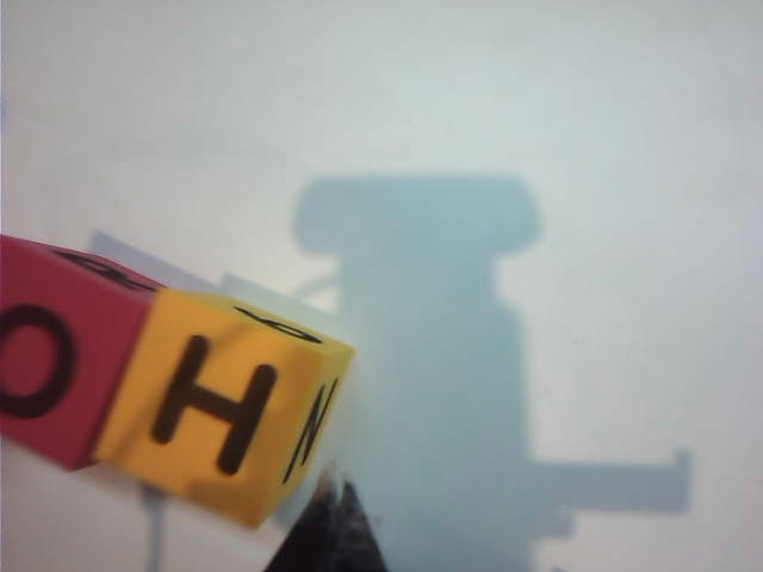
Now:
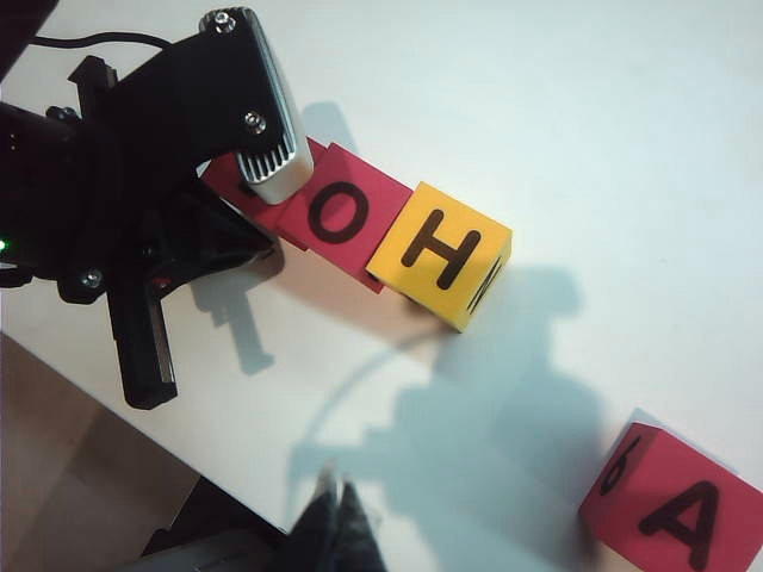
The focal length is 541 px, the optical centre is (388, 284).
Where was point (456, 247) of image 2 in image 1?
[238, 398]
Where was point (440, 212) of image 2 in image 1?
[201, 340]
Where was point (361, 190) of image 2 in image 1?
[61, 315]
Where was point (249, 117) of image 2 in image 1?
out of view
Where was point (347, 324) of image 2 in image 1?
[129, 487]
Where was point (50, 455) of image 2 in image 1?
out of view
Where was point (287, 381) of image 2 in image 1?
out of view
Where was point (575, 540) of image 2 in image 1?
out of view
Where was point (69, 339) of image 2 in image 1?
out of view
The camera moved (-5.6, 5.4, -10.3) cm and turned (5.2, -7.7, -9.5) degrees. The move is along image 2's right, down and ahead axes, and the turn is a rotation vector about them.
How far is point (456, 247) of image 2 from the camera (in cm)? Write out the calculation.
Match in image 1: (238, 398)
Lens distortion: small
Without the rotation = (238, 398) rotated by (-5.2, 7.7, 9.5) degrees = (291, 426)
Disparity in y = 426 - 247 = 179 px
Pixels from centre = 426 - 284 = 142 px
Depth = (focal length · move down - pixels from centre · move ahead) / disparity = (541 · 5.4 - 142 · (-10.3)) / 179 = (2921.4 - (-1462.6)) / 179 = 4384 / 179 = 24.5 cm
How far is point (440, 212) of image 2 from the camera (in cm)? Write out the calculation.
Match in image 1: (201, 340)
Lens distortion: small
Without the rotation = (201, 340) rotated by (-5.2, 7.7, 9.5) degrees = (267, 362)
Disparity in x = 267 - 440 = -173 px
Pixels from centre = 267 - 388 = -121 px
Depth = (focal length · move right - pixels from centre · move ahead) / disparity = (541 · (-5.6) - (-121) · (-10.3)) / (-173) = (-3029.6 - 1246.3) / (-173) = -4275.9 / (-173) = 24.7 cm
